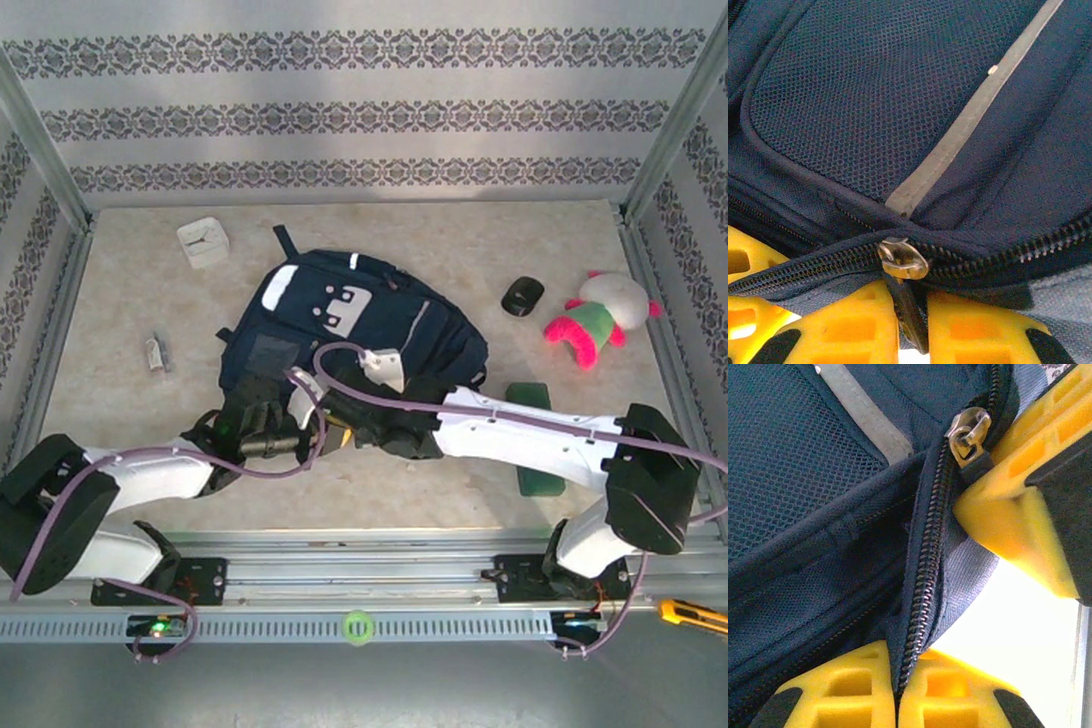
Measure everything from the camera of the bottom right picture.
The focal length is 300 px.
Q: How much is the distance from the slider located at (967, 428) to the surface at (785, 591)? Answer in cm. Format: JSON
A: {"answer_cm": 6.8}
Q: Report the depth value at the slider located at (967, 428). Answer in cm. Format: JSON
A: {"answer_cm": 8.1}
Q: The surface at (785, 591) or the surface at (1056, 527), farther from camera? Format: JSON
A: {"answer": "surface at (785, 591)"}
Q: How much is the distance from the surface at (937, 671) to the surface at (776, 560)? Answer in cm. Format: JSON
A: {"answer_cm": 5.2}
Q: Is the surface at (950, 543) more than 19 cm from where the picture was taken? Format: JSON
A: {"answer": false}
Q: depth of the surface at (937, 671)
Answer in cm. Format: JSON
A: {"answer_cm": 7.2}
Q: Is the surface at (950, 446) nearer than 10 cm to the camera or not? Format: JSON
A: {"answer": true}
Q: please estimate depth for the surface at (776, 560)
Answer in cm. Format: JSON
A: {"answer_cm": 8.0}
